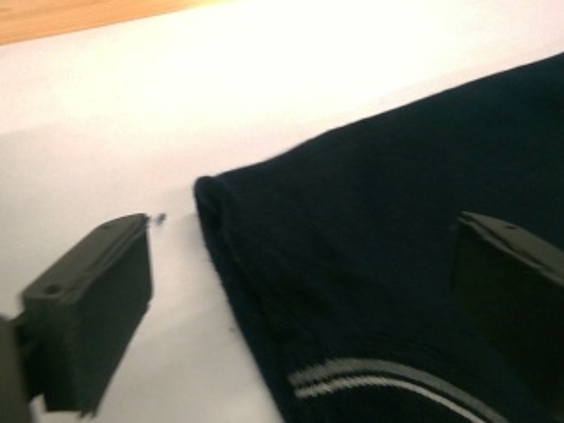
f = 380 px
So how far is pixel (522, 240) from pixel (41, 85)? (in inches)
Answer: Approx. 9.0 inches.
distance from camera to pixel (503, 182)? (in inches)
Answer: Approx. 7.4 inches.
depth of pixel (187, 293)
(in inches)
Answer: Approx. 5.7 inches.
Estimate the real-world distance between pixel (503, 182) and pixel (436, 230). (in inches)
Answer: Approx. 1.9 inches.
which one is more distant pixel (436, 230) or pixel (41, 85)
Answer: Pixel (41, 85).
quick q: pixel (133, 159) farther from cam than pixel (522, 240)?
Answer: Yes.
